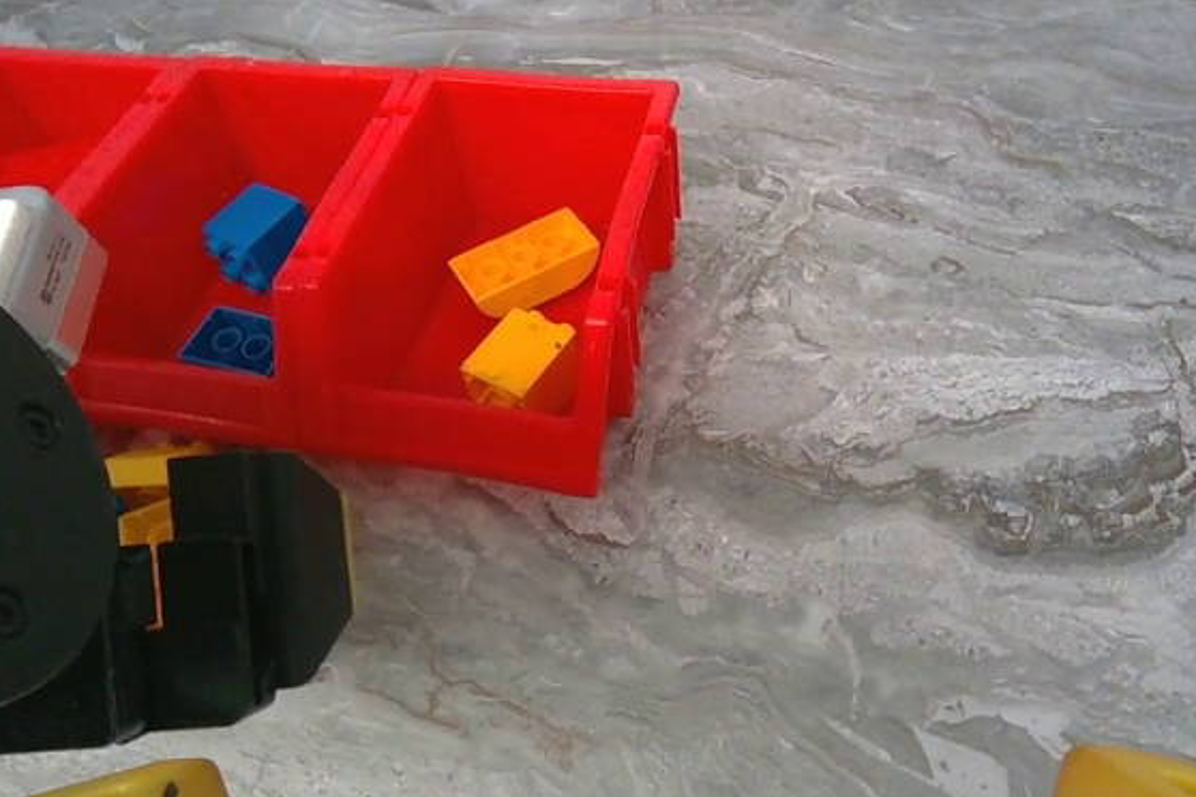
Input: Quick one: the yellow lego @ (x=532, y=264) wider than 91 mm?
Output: No
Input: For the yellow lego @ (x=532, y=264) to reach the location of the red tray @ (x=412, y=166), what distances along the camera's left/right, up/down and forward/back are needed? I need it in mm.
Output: 50 mm to the left, 38 mm up, 19 mm back
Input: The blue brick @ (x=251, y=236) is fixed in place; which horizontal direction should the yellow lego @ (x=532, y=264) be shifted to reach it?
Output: Left
